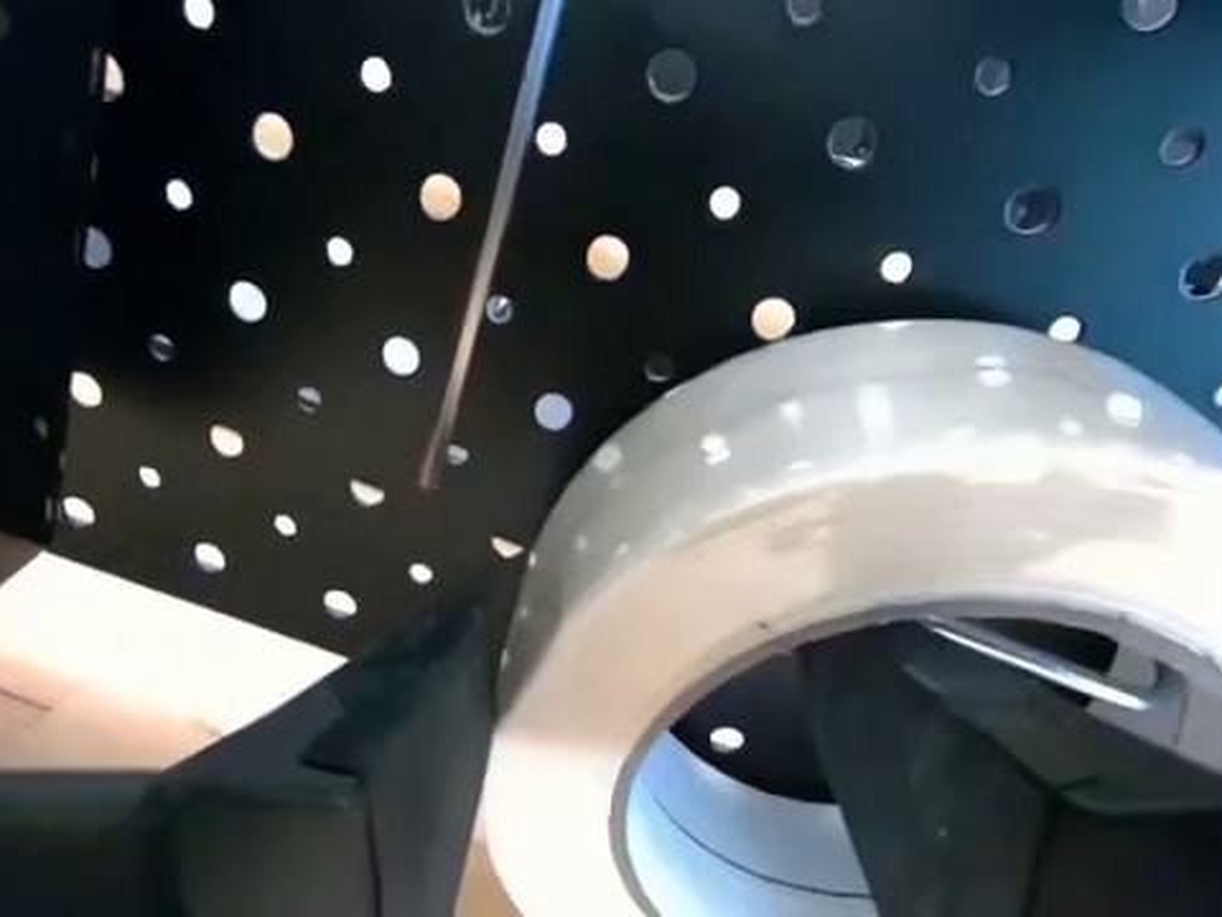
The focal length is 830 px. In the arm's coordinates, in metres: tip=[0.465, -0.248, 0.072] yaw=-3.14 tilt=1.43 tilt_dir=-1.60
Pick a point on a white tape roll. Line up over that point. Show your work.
White tape roll: at (899, 467)
Going straight down, the gripper lands at: (650, 601)
Offset right in the image ~ 0.014 m
Offset up in the image ~ -0.017 m, after correcting for the viewing angle (in raw pixels, the point is above the landing spot)
Image right, in the arm's axes = (cos(yaw), sin(yaw)) = (cos(-3.14), sin(-3.14)) = (-1.000, -0.002)
Image up, in the arm's axes = (-sin(yaw), cos(yaw)) = (0.002, -1.000)
Move = offset right * image right + offset up * image up = 0.014 * (-1.000, -0.002) + (-0.017) * (0.002, -1.000) = (-0.014, 0.017) m
Target = tip + move = (0.465, -0.248) + (-0.014, 0.017) = (0.451, -0.231) m
Length of the move = sqrt((-0.014)**2 + 0.017**2) = 0.022 m
Lined up before moving (within 0.02 m)? 0.022 >= 0.02, so no
